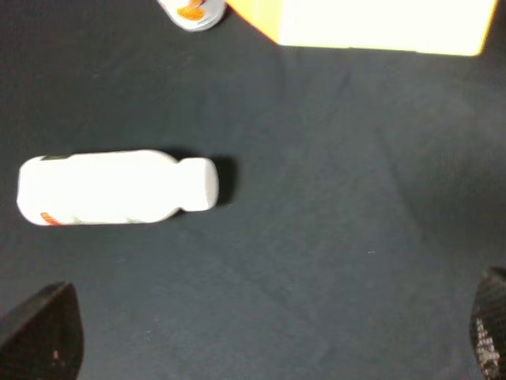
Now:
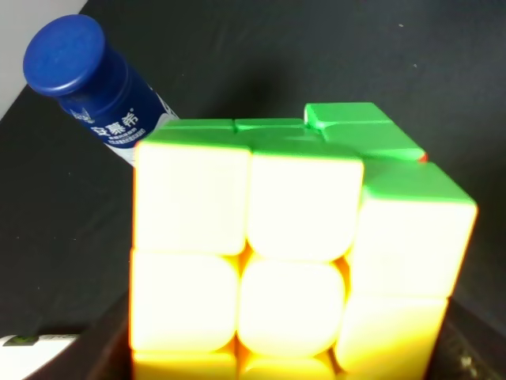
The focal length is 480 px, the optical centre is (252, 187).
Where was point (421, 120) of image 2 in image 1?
out of view
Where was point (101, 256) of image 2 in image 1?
[125, 92]
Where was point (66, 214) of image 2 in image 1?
[87, 53]
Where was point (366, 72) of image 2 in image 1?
out of view
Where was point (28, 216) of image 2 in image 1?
[50, 57]
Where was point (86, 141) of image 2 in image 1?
out of view
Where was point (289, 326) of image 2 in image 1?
out of view
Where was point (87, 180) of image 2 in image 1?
[106, 21]
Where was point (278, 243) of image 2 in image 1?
out of view
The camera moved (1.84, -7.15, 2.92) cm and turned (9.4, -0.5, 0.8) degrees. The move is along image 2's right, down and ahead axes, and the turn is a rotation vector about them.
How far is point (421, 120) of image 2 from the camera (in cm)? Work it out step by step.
Match in image 1: out of view, so can't triangulate
Estimated depth ≈ 38.4 cm
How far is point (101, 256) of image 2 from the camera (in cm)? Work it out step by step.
Match in image 1: (125, 92)
Lens distortion: small
With the camera's turn undone = (125, 92) rotated by (-9.4, 0.5, -0.8) degrees = (131, 174)
Parallax in y = 174 - 256 = -82 px
Pixels from centre = 174 - 187 = -13 px
Depth = (focal length × move down - pixels from centre × move ahead) / parallax = (480 × (-7.15) - (-13) × 2.92) / (-82) = (-3432 - (-37.96)) / (-82) = -3394.04 / (-82) = 41.4 cm
